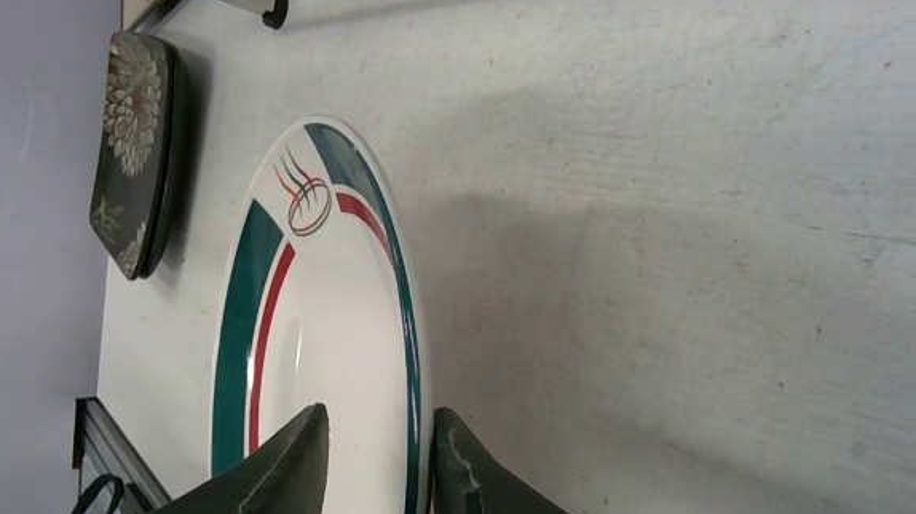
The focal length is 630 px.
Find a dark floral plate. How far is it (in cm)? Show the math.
Pixel: (134, 205)
Endpoints: (126, 276), (155, 38)
Span in the image = sqrt((155 - 126)**2 + (276 - 38)**2) = 240 px
True span ~ 19.5 cm
Depth = focal length * true span / span in the image = 630 * 19.5 / 240 = 51.2 cm
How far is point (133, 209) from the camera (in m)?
0.563
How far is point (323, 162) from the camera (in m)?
0.204
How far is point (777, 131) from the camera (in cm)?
17.3
